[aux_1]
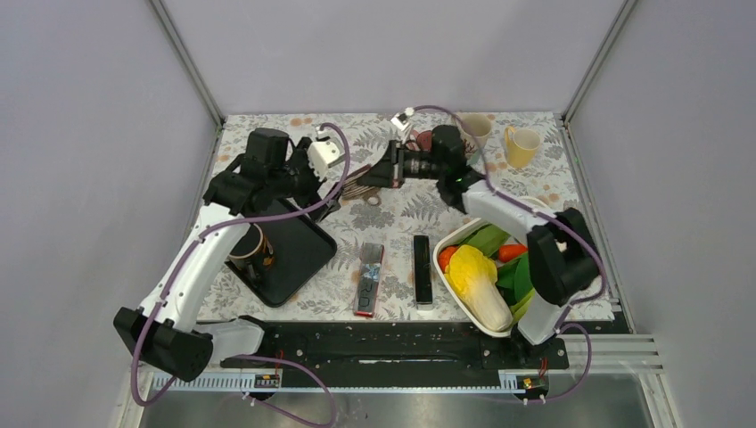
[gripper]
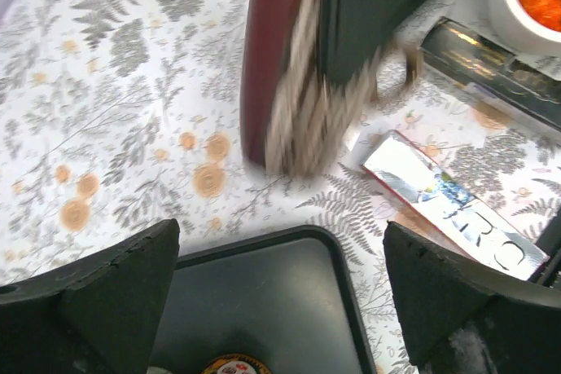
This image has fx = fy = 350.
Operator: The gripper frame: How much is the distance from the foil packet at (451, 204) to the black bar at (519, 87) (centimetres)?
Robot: 12.8
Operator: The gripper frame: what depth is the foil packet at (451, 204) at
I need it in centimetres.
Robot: 33.8
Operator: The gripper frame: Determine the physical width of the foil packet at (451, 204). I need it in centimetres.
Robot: 4.7
